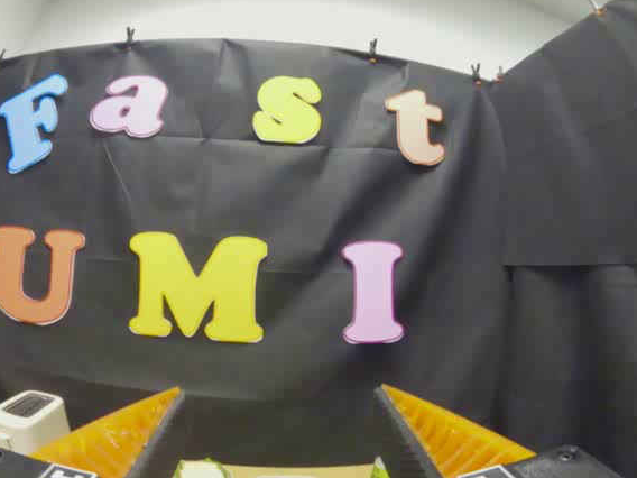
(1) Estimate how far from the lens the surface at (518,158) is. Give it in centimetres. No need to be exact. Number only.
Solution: 104
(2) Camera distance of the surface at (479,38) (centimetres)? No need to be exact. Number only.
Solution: 129
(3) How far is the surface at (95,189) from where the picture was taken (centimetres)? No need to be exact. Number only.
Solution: 88
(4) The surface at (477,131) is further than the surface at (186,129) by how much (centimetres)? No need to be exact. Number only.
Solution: 15
